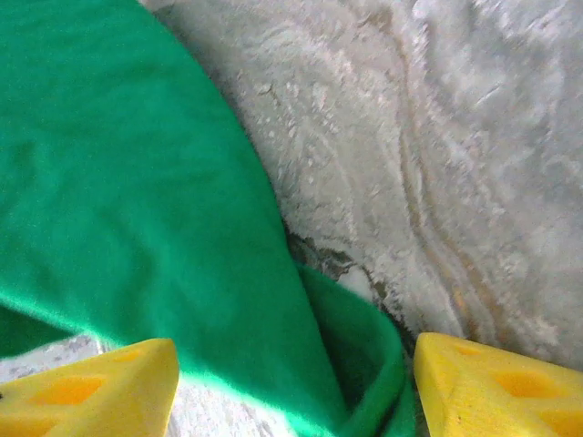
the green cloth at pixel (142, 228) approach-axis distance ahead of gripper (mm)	42
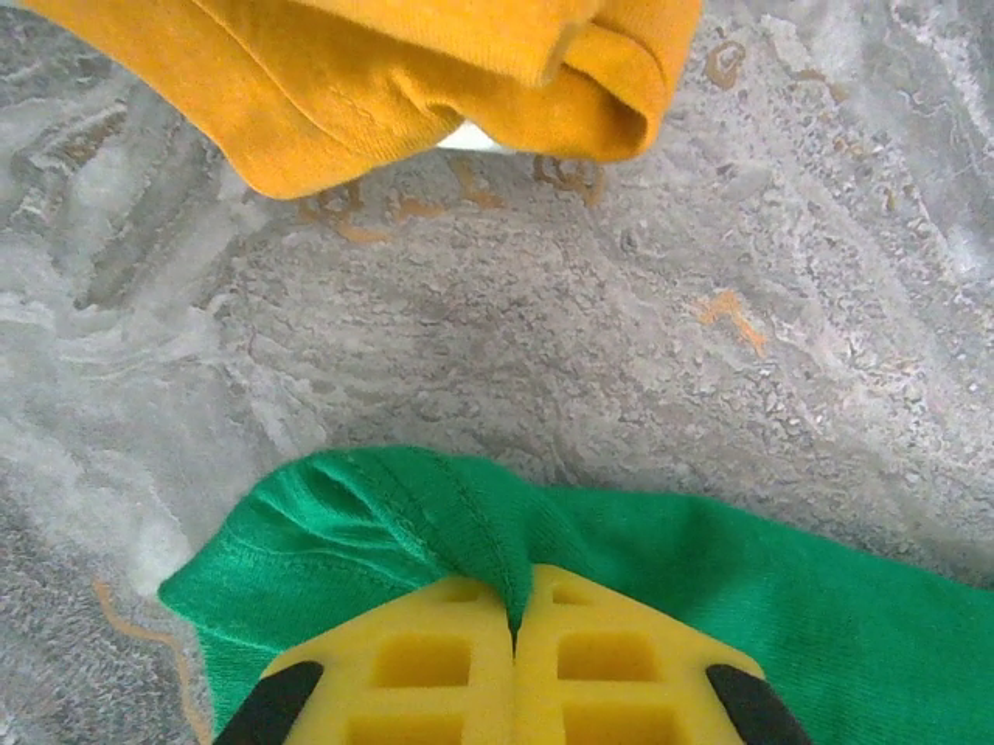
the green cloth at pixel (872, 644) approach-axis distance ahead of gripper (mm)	9
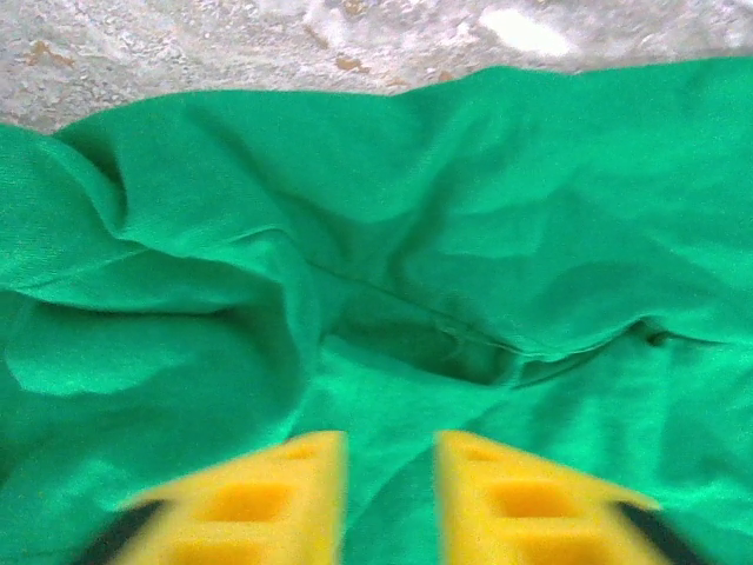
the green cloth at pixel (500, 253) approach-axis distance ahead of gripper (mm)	74
